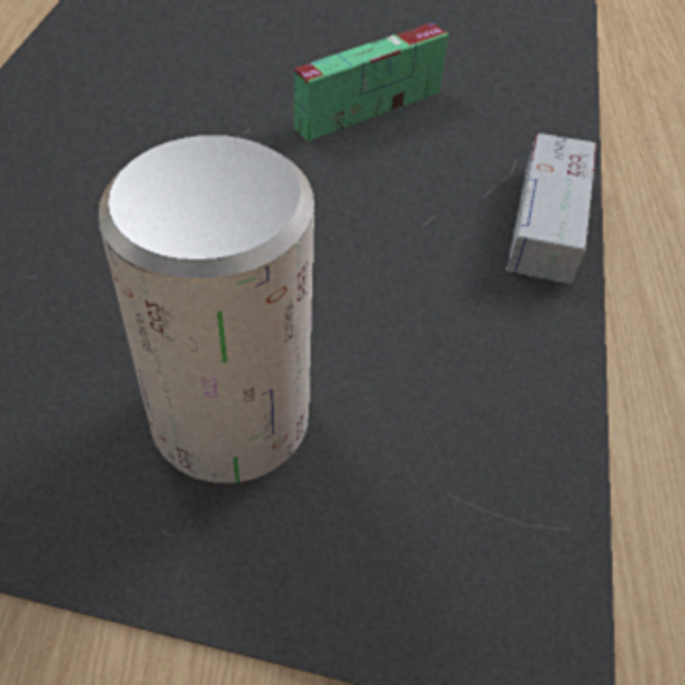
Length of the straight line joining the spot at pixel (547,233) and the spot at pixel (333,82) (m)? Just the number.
0.15
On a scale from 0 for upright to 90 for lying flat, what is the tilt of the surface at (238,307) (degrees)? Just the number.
0
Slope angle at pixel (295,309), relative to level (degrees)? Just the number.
90
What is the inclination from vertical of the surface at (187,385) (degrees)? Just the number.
0
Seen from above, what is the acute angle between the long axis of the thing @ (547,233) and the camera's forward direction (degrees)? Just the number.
12
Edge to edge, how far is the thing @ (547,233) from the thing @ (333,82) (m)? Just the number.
0.08
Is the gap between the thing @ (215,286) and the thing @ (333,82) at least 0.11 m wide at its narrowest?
yes
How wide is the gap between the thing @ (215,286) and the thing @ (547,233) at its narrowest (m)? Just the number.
0.13
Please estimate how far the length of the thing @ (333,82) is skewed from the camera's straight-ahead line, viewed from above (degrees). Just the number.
53
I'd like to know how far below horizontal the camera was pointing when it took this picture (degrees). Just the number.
50
